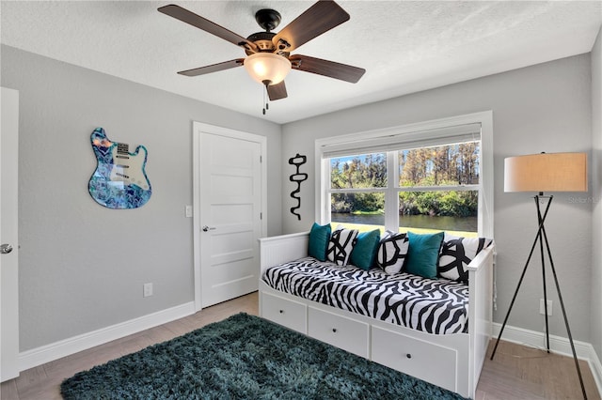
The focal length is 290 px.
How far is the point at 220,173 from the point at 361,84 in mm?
1813

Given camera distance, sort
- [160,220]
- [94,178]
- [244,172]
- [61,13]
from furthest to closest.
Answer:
1. [244,172]
2. [160,220]
3. [94,178]
4. [61,13]

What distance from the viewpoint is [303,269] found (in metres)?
2.77

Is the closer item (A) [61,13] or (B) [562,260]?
(A) [61,13]

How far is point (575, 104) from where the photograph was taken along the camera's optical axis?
2.18 m

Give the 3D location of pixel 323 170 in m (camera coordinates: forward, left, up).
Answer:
(3.73, -0.28, 0.38)

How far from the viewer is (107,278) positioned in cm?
253

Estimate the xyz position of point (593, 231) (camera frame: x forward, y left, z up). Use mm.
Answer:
(2098, -2091, -226)

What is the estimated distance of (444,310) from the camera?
182 cm

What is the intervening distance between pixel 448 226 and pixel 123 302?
3.09 metres

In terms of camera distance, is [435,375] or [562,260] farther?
[562,260]

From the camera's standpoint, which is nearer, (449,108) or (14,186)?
(14,186)

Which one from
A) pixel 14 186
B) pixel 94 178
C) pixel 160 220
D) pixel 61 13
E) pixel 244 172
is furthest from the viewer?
pixel 244 172

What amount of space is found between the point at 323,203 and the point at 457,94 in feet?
6.08

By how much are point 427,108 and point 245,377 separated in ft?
9.16

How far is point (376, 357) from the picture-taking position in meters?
2.08

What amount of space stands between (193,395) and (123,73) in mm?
2533

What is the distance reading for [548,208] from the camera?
2.26 metres

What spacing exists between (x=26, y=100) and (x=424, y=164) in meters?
3.38

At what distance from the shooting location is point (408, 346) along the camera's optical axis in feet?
6.35

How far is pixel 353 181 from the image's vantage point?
11.6 feet

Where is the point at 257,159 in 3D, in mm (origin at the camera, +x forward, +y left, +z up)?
(3814, 569, 533)

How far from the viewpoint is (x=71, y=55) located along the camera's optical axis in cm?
219
